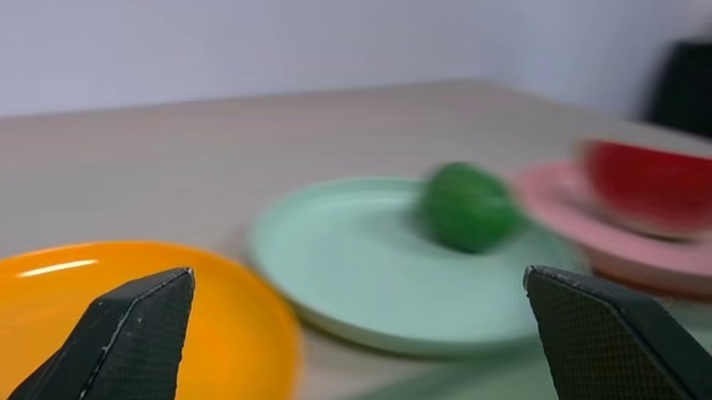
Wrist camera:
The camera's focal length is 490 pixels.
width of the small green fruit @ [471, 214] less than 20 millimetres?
no
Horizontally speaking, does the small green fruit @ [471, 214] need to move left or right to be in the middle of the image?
left
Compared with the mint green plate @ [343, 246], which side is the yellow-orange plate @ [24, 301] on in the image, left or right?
left
